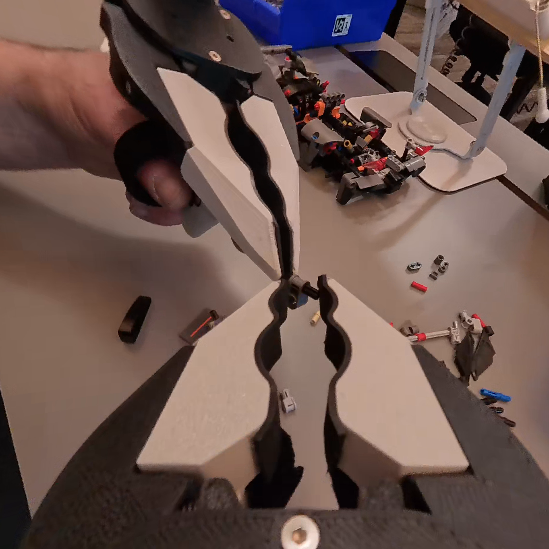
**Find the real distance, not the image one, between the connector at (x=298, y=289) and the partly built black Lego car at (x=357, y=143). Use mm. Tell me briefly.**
About 315 mm.

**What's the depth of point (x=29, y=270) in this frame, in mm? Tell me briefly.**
271 mm or so.

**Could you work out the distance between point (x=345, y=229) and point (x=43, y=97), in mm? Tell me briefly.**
Straight line: 253 mm.

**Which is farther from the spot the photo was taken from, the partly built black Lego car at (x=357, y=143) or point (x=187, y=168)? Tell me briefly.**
The partly built black Lego car at (x=357, y=143), by depth.

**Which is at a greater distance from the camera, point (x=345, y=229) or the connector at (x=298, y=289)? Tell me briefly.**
Point (x=345, y=229) is the more distant one.

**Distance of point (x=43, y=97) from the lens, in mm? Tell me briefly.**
Roughly 213 mm.

